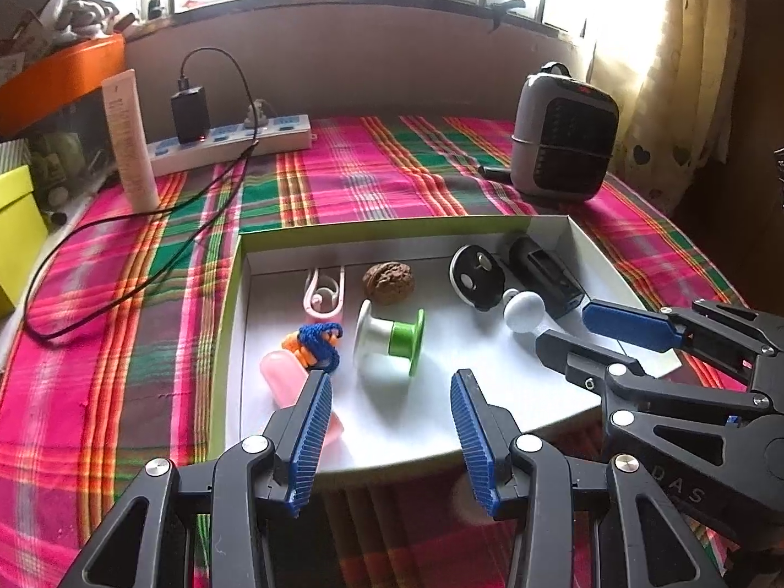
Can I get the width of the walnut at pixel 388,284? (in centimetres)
Maybe 2.9 centimetres.
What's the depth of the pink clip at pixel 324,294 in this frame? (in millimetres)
Roughly 190 millimetres from the viewpoint.
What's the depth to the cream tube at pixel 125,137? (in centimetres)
It's 21.4 centimetres away.
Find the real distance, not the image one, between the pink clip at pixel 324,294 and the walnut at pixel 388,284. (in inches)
Somewhere around 1.5 inches.
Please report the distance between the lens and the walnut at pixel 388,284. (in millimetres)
I'd say 188 millimetres.
